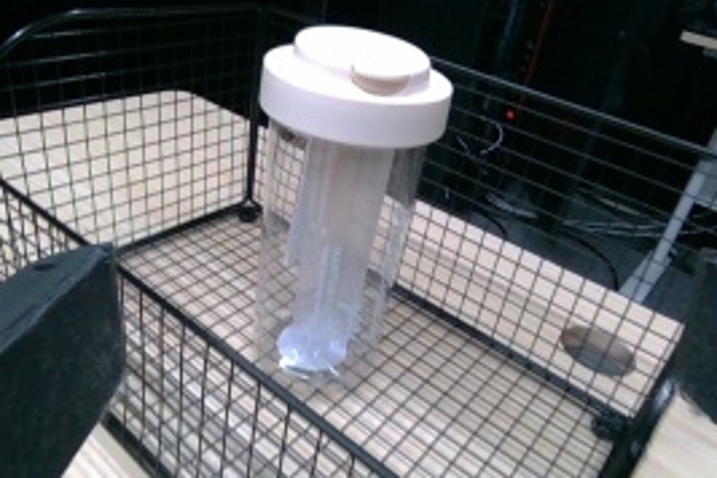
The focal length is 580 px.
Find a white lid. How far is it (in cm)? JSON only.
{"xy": [355, 92], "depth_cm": 22.8}
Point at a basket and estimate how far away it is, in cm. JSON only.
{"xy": [476, 441], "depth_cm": 30.6}
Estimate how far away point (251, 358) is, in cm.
33.5
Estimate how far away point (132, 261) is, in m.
0.400
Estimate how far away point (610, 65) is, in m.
1.480
